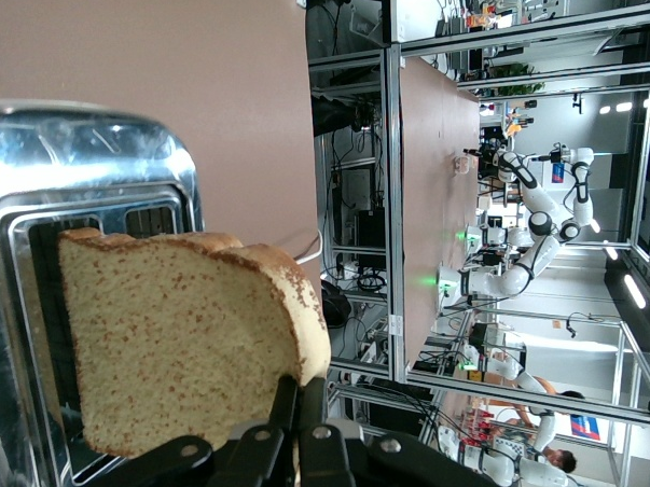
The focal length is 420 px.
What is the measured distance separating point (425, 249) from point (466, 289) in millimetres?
469

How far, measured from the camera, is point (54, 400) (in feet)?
0.670

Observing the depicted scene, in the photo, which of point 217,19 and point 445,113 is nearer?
point 217,19

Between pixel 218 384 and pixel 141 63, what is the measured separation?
16.31 inches

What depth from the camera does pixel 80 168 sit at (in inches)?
8.22

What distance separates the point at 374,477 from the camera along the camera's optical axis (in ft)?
0.347

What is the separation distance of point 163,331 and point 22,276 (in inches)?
2.90

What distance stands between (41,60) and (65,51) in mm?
27

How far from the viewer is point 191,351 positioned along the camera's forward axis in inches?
6.73

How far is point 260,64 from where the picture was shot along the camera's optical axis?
2.126 feet

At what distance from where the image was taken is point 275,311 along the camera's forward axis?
0.147 metres

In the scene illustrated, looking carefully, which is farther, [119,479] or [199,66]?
[199,66]

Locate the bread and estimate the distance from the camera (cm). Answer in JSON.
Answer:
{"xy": [175, 344], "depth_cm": 17.4}

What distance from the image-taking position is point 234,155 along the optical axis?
60.2 centimetres

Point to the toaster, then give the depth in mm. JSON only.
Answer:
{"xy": [88, 161], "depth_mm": 213}

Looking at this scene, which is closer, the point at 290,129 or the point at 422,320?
the point at 290,129

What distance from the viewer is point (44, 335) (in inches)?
7.82

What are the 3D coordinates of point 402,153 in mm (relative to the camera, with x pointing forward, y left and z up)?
(1396, -260, 301)

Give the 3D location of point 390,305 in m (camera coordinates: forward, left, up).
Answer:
(1.534, -0.242, -0.228)
